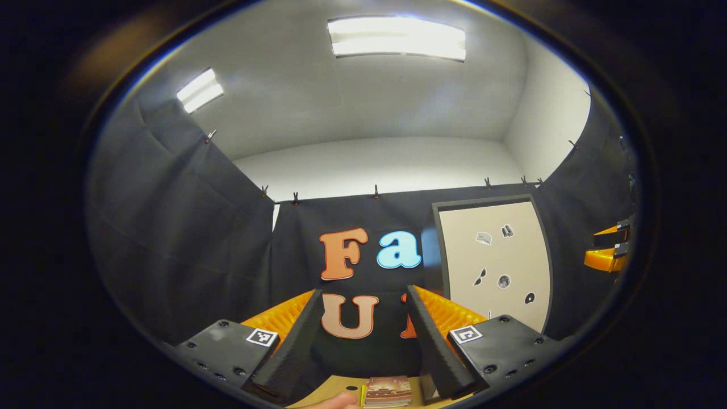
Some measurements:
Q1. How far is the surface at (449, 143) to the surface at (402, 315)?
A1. 2.29 m

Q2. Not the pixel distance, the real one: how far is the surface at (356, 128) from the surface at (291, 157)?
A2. 1.00 m

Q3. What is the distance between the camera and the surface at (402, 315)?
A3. 0.67 m

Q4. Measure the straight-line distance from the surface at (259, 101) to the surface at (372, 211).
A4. 2.03 m

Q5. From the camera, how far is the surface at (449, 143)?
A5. 2.09 m

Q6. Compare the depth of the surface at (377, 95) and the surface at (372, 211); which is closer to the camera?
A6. The surface at (372, 211)

